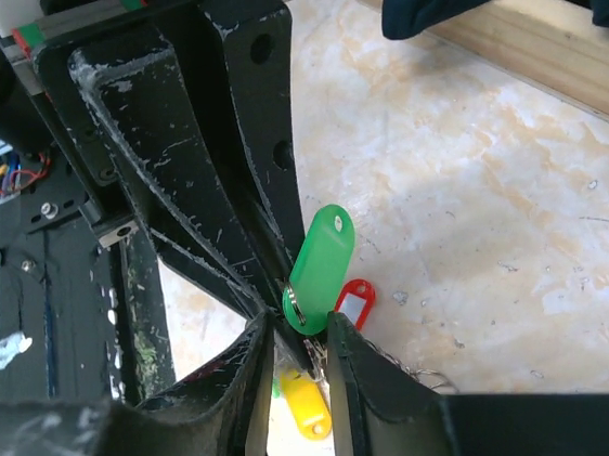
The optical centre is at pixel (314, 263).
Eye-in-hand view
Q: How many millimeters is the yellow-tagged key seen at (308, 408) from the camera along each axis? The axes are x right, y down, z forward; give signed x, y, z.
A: -3, 84, 245
